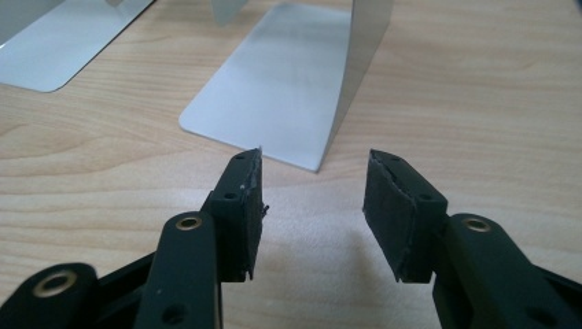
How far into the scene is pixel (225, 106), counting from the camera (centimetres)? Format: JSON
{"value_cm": 17.1}
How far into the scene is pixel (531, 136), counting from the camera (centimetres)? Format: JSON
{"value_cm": 14.5}
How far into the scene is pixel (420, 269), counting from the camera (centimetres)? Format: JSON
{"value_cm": 7.5}
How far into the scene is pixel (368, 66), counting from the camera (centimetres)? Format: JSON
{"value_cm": 18.2}
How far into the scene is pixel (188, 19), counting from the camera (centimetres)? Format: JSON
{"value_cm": 22.9}
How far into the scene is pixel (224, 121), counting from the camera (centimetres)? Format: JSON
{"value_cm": 16.5}
